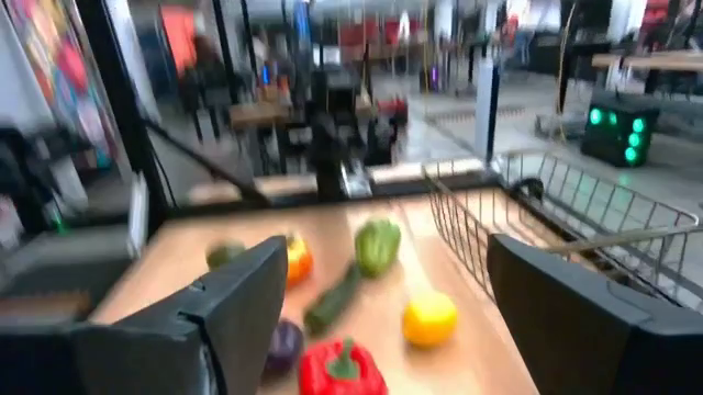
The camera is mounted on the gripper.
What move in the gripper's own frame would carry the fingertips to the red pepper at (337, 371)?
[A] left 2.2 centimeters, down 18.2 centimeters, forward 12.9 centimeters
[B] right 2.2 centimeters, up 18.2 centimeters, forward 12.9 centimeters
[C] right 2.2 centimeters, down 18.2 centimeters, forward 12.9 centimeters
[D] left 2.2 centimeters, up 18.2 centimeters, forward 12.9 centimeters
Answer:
[A] left 2.2 centimeters, down 18.2 centimeters, forward 12.9 centimeters
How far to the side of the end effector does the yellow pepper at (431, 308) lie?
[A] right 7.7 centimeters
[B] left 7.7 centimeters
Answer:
[A] right 7.7 centimeters
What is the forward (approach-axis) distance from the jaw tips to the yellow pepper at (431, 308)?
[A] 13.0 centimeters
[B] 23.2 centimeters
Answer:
[B] 23.2 centimeters
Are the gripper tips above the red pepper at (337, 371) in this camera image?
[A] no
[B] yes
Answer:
[B] yes
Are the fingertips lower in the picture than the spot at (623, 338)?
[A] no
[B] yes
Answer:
[A] no
